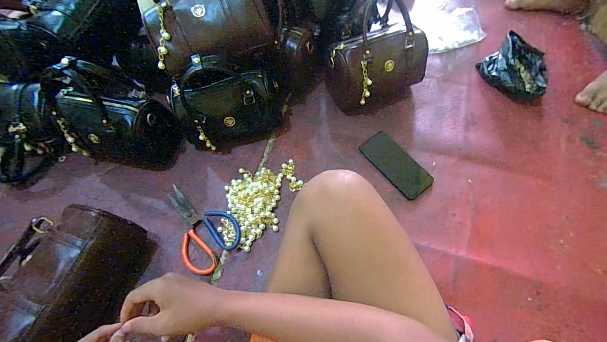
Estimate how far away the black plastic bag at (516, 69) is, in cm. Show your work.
Opposite edges: (486, 56), (541, 96)
Real size across the view ≈ 17.1 cm
Apparent size = √((541 − 486)² + (96 − 56)²) = 68 px
Focal length ≈ 280 px
Distance = focal length × real size / apparent size = 280 × 17.1 / 68 = 70.4 cm
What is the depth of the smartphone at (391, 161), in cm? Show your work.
Opposite edges: (369, 137), (423, 192)
Real size across the view ≈ 17.3 cm
Apparent size = √((423 − 369)² + (192 − 137)²) = 77 px
Distance = focal length × real size / apparent size = 280 × 17.3 / 77 = 62.9 cm
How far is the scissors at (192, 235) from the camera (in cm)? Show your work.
Opposite edges: (167, 195), (240, 234)
Real size across the view ≈ 17.2 cm
Apparent size = √((240 − 167)² + (234 − 195)²) = 83 px
Distance = focal length × real size / apparent size = 280 × 17.2 / 83 = 58.0 cm
